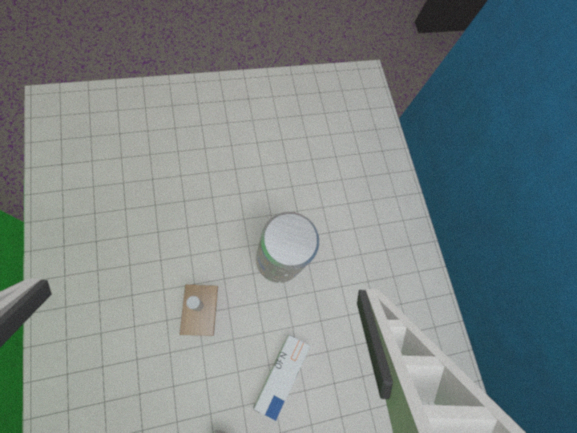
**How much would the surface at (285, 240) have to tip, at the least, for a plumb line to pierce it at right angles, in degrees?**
0 degrees

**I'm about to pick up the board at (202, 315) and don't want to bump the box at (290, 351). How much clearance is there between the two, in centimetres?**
8.5 cm

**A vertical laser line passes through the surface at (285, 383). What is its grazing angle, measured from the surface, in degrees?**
90 degrees

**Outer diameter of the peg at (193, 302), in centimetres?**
1.4 cm

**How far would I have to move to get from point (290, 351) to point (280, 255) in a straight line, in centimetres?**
14.7 cm

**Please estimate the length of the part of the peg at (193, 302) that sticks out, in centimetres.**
5.6 cm

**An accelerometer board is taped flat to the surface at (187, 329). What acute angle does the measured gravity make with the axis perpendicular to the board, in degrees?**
0 degrees

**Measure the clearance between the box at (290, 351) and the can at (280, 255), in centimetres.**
6.8 cm

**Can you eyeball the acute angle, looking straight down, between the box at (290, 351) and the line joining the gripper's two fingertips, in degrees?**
65 degrees

